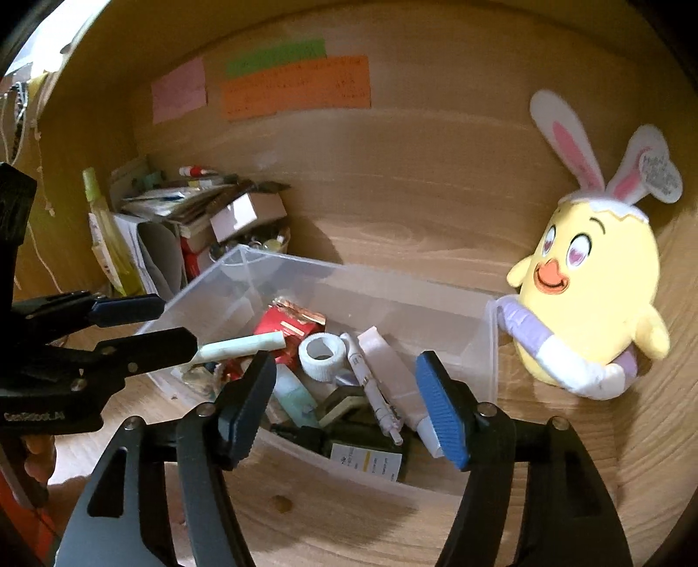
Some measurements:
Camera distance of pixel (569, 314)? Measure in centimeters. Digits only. 14.7
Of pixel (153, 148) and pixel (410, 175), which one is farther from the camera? pixel (153, 148)
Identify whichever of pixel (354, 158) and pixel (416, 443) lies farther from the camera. pixel (354, 158)
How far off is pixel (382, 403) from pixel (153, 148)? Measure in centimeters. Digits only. 53.8
